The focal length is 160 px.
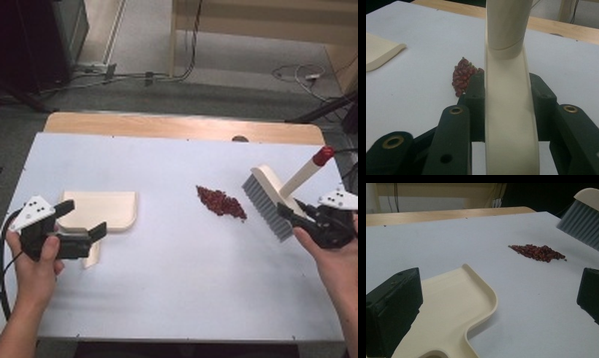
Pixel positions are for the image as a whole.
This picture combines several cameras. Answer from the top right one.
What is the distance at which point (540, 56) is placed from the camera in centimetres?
29.6

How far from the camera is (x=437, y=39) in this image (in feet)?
1.238

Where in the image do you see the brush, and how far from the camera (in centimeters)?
(509, 101), 8.1 centimeters

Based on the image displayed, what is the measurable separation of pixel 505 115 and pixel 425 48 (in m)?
0.327

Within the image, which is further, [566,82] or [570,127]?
[566,82]

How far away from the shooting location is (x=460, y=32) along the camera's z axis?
0.388 m

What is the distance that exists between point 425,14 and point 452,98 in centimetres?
34.8

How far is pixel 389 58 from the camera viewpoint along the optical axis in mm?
340

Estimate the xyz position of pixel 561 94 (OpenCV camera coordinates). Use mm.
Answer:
(121, 11, 234)

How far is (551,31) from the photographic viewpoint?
380 millimetres

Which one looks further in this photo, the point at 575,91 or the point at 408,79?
the point at 408,79

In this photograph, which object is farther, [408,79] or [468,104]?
[408,79]

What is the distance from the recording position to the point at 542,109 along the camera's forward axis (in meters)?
0.076

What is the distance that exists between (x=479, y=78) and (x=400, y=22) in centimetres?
46.4

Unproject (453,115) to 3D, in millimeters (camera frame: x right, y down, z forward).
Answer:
(-13, 12, 71)

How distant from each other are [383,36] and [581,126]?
0.478 meters

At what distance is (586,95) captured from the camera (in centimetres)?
22.7

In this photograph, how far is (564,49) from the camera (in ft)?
0.988
